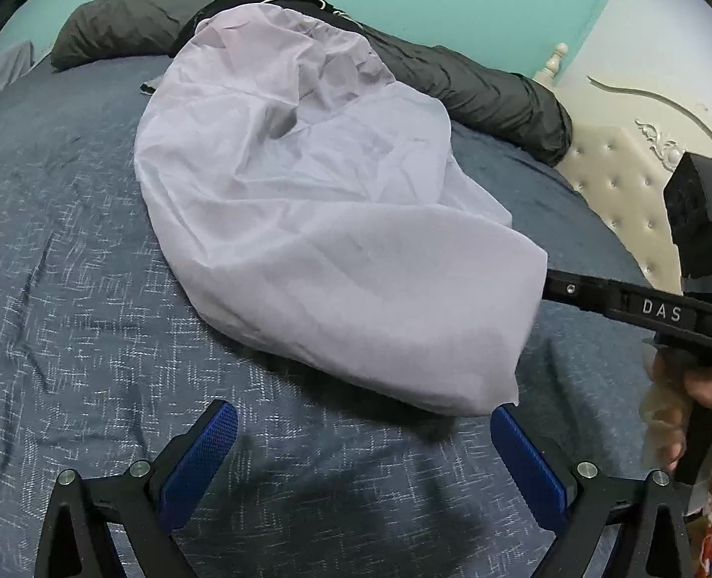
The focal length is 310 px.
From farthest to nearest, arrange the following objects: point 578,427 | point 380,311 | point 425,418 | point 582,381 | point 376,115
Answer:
1. point 376,115
2. point 582,381
3. point 578,427
4. point 425,418
5. point 380,311

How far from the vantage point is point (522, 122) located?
2.710 ft

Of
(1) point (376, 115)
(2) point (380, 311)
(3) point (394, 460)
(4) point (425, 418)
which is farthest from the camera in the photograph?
(1) point (376, 115)

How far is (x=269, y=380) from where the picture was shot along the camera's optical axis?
0.549 feet

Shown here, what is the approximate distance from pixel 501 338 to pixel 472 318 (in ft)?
0.056

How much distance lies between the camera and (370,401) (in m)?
0.183

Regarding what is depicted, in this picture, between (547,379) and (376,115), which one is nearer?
(547,379)

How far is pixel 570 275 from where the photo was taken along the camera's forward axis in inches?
5.08

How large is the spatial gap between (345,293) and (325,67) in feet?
1.186

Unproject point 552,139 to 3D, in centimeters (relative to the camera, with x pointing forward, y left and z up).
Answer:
(82.9, -68.2, 54.4)

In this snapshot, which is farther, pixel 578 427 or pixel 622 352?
pixel 622 352

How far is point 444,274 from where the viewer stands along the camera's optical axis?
0.462ft

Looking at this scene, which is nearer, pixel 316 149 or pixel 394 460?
pixel 394 460

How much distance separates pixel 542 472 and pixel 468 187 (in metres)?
0.304

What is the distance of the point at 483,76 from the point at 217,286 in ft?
3.618

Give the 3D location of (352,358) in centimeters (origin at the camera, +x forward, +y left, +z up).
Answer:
(13.4, 0.2, -3.1)

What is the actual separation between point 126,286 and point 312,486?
166 mm

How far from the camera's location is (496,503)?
156 millimetres

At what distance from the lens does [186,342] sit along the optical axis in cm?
16.0

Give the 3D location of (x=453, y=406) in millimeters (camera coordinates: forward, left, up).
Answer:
(137, -48, -57)

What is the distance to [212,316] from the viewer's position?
0.490 ft

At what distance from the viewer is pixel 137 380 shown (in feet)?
0.440

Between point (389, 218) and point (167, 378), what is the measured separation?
146mm
